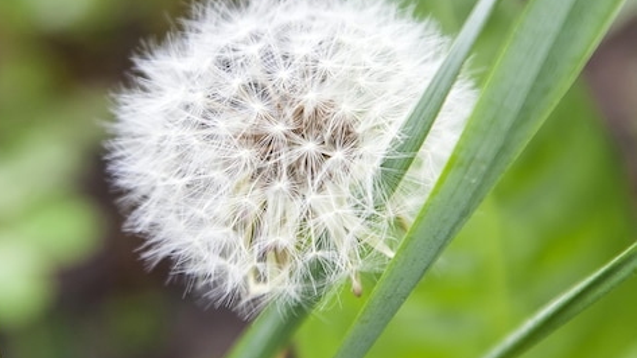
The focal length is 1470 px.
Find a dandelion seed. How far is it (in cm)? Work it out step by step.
Position in the image: (278, 139)
Opposite edges: (146, 246), (428, 23)
Span in the image = √((428 - 146)² + (246 - 23)²) = 360 px
Actual span ≈ 4.3 cm
Depth = focal length · actual span / span in the image = 1470 · 4.3 / 360 = 17.6 cm
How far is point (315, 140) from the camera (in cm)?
17.3
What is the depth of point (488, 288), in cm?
20.2
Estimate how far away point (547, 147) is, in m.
0.206
